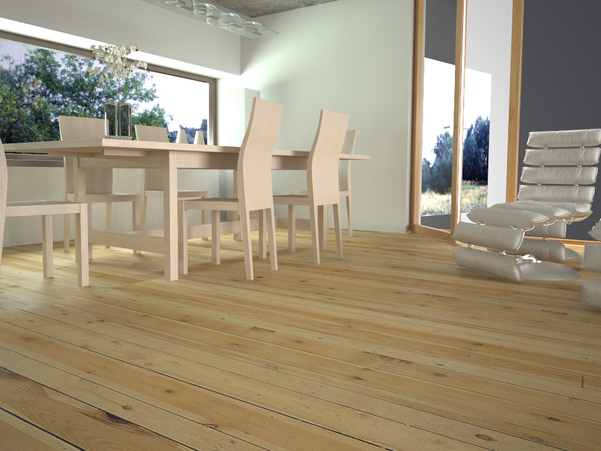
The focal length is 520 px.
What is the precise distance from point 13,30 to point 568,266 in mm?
4691

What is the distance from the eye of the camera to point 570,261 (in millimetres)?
3643

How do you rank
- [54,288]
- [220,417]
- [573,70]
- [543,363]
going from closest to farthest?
[220,417], [543,363], [54,288], [573,70]

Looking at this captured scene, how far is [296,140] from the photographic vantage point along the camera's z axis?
235 inches

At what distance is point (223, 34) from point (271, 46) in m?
0.58

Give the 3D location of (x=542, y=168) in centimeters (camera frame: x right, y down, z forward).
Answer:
(197, -33, 424)

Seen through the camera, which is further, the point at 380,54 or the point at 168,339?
the point at 380,54

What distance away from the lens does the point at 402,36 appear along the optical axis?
5188 millimetres

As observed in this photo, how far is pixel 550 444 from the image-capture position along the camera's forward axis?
1.17 m

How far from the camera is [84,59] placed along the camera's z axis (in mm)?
5094

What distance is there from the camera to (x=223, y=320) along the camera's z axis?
213 centimetres

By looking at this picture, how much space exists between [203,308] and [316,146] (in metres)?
1.49

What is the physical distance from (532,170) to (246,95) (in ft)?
10.2

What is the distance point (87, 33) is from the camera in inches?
183

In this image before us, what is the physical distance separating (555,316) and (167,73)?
4958mm

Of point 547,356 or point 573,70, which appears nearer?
point 547,356

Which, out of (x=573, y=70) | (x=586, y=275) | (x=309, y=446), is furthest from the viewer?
(x=573, y=70)

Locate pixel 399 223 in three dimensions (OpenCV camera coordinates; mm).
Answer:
(1016, 138, 5312)

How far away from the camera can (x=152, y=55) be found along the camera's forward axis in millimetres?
5294

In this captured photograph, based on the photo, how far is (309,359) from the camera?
5.56ft

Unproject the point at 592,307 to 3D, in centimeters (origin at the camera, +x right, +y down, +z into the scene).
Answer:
(130, 43, 231)

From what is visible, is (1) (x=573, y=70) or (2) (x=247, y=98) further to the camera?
(2) (x=247, y=98)

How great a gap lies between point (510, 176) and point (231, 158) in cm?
285
